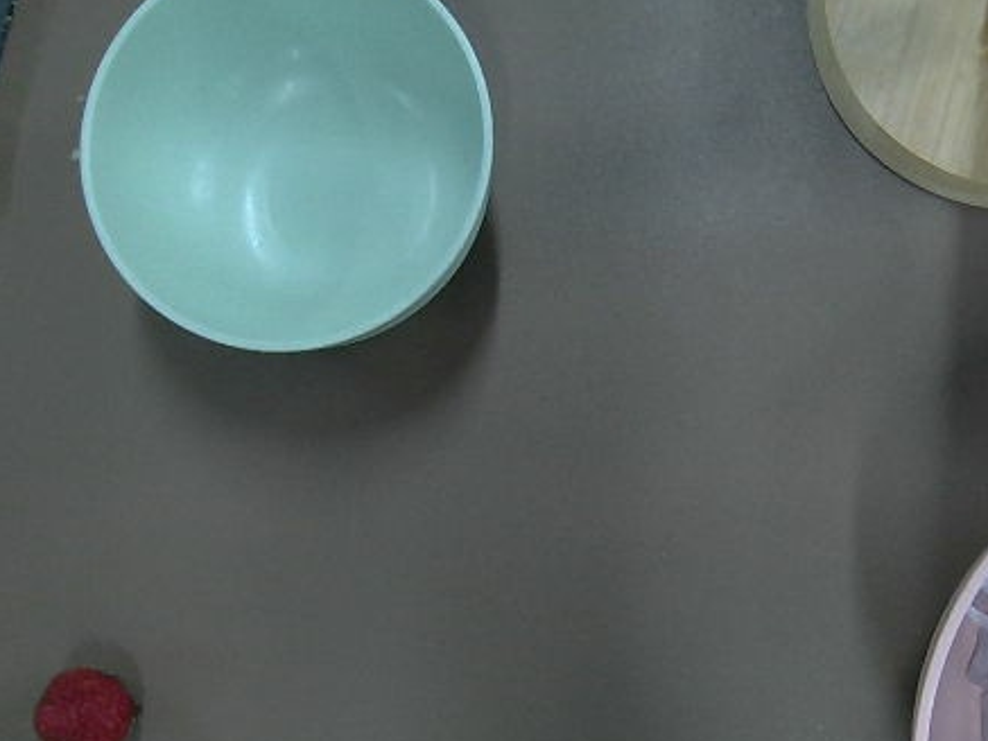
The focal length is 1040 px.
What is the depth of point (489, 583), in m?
0.38
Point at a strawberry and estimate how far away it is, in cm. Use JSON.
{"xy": [84, 715], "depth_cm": 36.1}
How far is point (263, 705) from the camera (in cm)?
38.5
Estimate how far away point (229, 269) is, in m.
0.37
